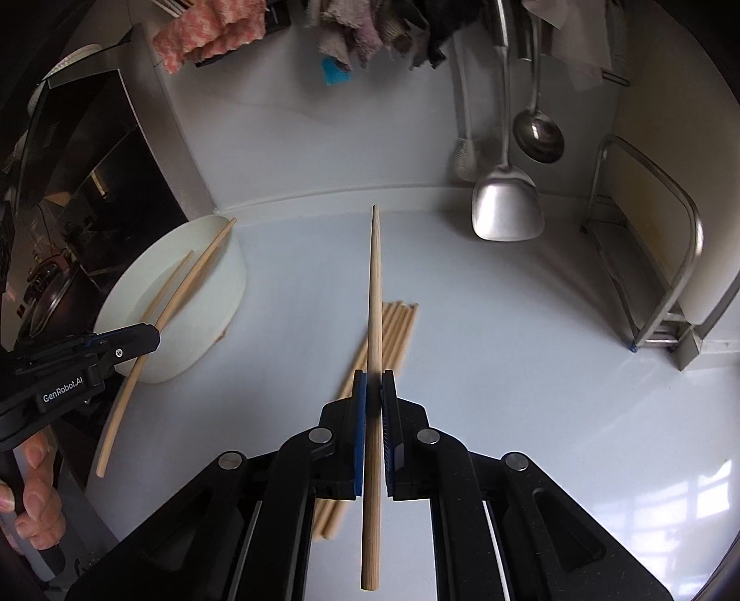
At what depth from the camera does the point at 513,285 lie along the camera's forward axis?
0.290 meters

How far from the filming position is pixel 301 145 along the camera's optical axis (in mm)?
373

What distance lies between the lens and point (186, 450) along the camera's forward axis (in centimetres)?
22.8

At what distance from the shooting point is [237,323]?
0.333 m

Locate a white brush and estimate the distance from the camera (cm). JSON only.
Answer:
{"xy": [465, 157], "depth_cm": 32.4}

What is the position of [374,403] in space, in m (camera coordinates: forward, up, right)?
(0.111, -0.036, 0.001)

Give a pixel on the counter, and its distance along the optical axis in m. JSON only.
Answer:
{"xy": [532, 393], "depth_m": 0.212}

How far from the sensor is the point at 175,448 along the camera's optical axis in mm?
231

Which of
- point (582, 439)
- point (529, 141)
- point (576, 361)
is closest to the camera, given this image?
point (582, 439)

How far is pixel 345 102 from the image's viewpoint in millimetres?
309

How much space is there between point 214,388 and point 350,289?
0.196 m

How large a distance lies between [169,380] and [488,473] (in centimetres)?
37.3

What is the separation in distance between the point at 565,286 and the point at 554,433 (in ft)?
0.573

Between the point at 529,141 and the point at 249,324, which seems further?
the point at 249,324

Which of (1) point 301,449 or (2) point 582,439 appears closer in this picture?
(1) point 301,449

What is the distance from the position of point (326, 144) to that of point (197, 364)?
13.99 inches

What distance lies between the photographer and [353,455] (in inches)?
2.79

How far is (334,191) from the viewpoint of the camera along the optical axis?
42.7 centimetres

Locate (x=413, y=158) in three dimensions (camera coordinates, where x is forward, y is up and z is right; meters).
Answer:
(0.362, 0.223, 0.061)
